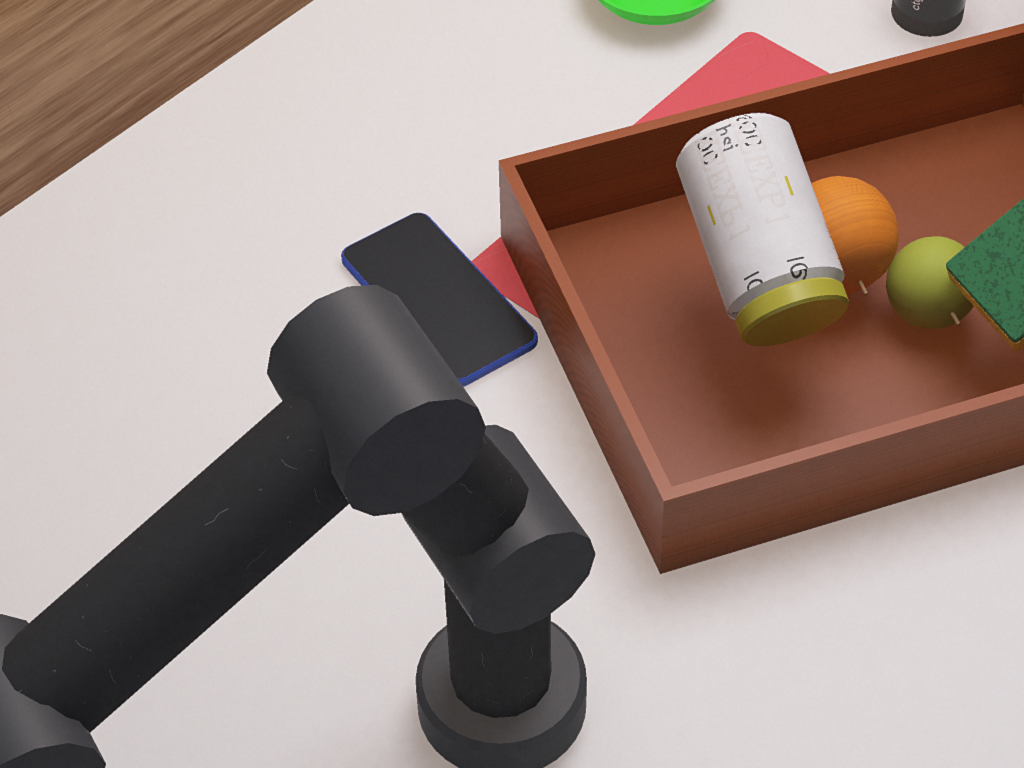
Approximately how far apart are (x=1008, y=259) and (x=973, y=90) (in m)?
0.226

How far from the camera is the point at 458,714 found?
1403mm

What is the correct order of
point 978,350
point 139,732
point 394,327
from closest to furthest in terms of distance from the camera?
point 394,327 → point 139,732 → point 978,350

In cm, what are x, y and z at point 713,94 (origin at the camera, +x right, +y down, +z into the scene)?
(14.6, -20.9, 177.1)

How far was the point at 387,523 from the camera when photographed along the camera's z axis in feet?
5.029

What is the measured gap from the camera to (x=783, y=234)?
1.507 metres

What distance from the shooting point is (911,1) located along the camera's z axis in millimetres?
1787

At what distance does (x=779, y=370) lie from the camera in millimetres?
1602

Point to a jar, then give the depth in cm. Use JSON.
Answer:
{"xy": [762, 229], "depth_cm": 150.9}

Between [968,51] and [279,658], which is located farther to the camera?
[968,51]

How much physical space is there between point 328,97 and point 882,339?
0.447m

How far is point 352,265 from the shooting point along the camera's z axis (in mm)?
1661

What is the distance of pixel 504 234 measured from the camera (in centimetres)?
167.2

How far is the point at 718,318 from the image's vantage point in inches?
64.21

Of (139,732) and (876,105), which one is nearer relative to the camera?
(139,732)

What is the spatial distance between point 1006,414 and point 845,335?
153 millimetres

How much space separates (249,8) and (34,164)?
0.751 ft

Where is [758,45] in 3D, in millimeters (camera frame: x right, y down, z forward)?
(181, -249, 1803)
